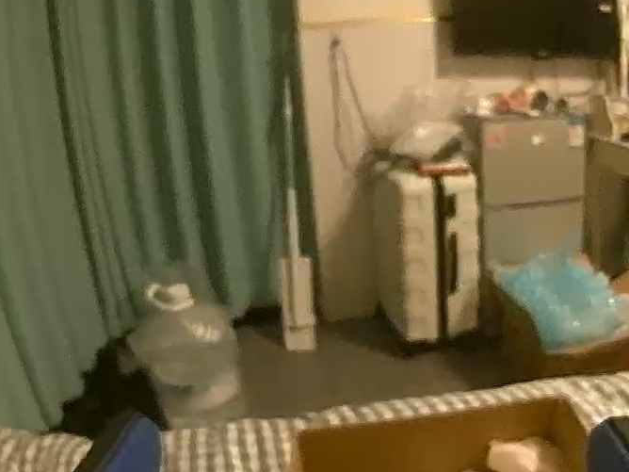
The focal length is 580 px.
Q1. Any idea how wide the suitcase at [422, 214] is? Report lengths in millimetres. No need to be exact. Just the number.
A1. 364

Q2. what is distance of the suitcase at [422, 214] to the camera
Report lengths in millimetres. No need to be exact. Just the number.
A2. 1792

